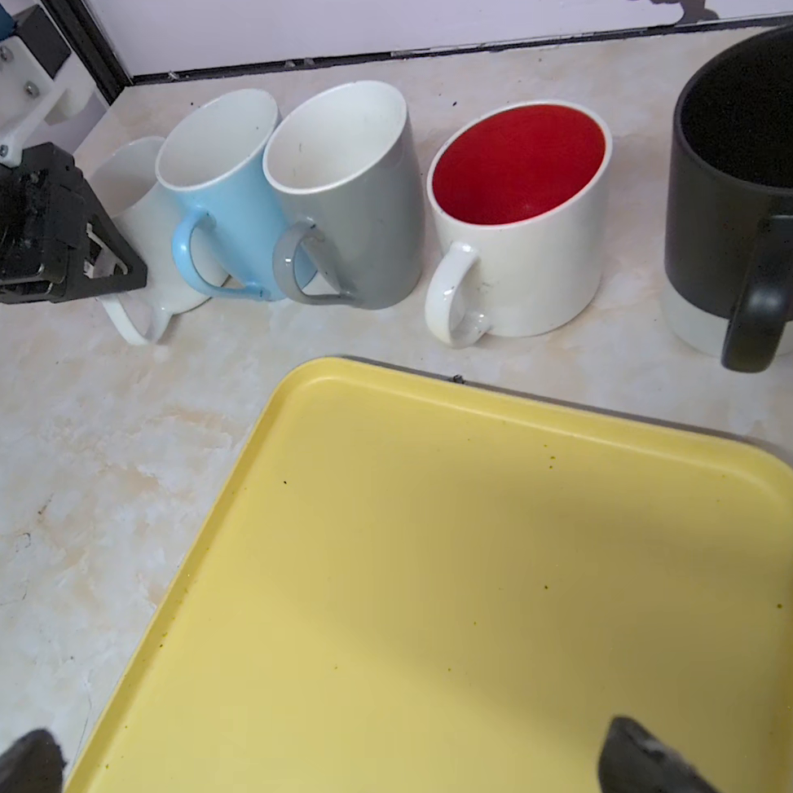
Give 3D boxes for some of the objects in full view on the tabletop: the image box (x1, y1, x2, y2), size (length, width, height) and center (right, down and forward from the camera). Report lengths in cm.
white mug: [425, 101, 612, 347]; [11.0, 8.3, 8.1]; [6.4, -7.0, 30.7] cm

